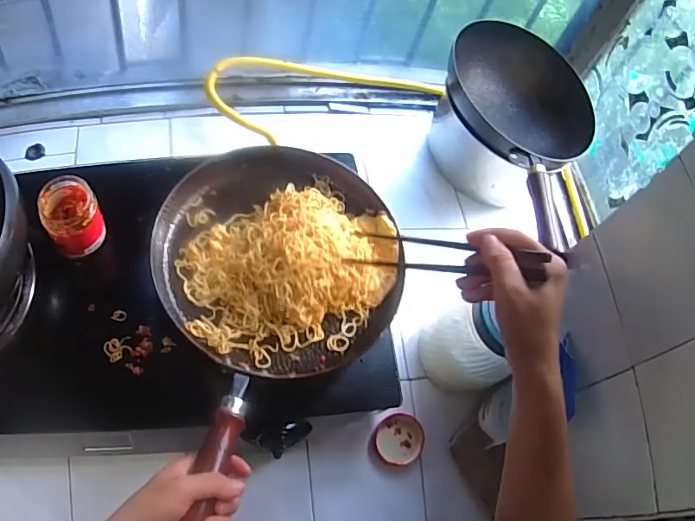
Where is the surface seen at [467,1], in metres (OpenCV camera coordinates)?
(0.229, -0.449, 0.841)

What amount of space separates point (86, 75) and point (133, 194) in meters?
0.265

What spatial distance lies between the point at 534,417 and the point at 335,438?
0.330 metres

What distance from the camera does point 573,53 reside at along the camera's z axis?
872mm

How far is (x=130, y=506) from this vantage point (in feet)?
1.189

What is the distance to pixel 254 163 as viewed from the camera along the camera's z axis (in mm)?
648

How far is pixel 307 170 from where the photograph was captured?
0.683 m

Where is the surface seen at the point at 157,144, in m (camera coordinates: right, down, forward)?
(-0.284, -0.182, 0.769)

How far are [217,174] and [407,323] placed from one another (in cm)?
32.8

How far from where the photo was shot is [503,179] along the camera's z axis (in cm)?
87.5

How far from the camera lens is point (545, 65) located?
0.833m

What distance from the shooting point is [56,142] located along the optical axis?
0.737 meters

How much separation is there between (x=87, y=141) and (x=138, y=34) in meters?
0.197

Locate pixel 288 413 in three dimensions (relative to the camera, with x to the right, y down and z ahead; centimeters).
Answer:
(-6.8, 18.2, 61.5)

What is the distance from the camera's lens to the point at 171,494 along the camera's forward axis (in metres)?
0.373

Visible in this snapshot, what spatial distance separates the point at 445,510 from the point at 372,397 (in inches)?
7.69

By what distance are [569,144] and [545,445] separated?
1.790 ft

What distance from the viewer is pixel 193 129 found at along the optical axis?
795mm
